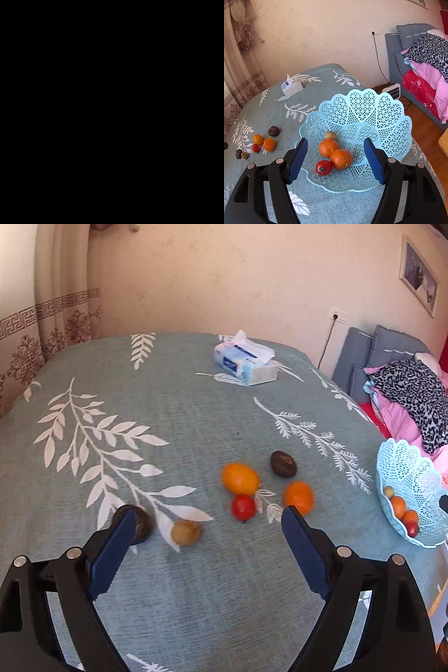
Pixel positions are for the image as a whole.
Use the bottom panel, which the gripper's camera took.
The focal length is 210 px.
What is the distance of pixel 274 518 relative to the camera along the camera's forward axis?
0.238 metres

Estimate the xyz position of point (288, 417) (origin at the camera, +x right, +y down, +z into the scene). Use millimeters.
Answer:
(120, -56, 378)

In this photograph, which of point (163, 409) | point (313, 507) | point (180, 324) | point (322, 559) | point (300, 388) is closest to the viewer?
point (322, 559)

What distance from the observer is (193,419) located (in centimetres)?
32.8

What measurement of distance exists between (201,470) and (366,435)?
37.1 centimetres

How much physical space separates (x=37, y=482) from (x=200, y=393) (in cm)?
30.1

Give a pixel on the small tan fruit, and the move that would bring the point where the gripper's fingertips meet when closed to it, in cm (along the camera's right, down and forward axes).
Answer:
(185, 532), offset (-2.5, 4.3, 5.7)

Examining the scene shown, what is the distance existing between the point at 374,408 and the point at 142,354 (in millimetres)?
1562

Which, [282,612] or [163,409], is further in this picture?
[163,409]

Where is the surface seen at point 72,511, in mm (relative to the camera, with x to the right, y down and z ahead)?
(-167, 71, 185)

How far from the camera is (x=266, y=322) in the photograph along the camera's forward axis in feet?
3.749

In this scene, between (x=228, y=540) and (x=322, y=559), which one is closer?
(x=322, y=559)

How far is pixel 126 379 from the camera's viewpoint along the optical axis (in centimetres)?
37.1

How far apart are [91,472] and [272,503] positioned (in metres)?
0.229

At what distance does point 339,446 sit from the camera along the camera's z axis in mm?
358

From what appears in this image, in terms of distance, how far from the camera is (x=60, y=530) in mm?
165

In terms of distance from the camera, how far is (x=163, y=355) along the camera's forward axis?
45.3cm

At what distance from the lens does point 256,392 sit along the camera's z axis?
16.30 inches
